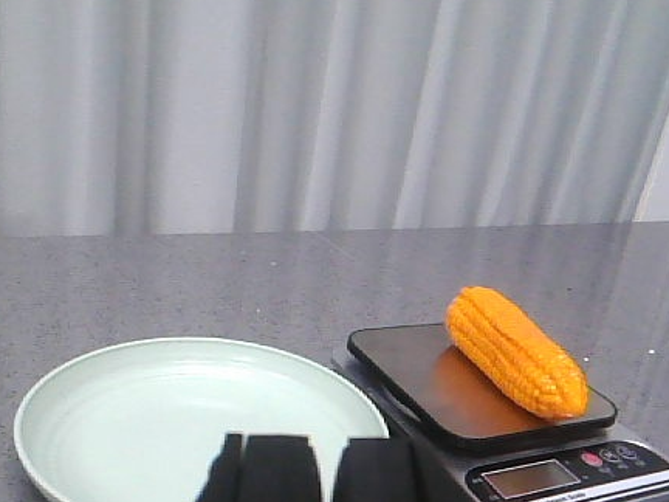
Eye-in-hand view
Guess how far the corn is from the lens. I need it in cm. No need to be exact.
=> Looks like 45 centimeters.
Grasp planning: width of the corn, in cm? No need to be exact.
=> Probably around 4 centimeters.
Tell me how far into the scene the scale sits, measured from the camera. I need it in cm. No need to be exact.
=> Roughly 42 centimeters from the viewpoint.
